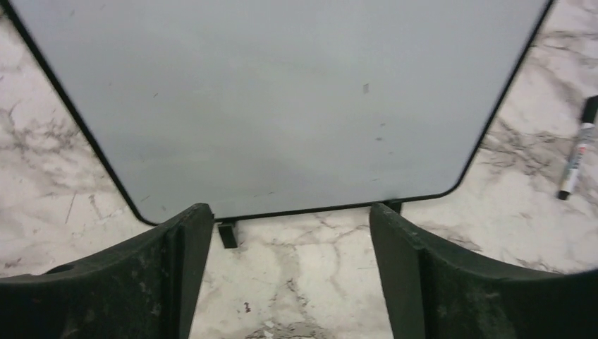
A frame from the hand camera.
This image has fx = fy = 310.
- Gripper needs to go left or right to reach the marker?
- Right
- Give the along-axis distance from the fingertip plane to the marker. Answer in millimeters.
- 126 millimetres
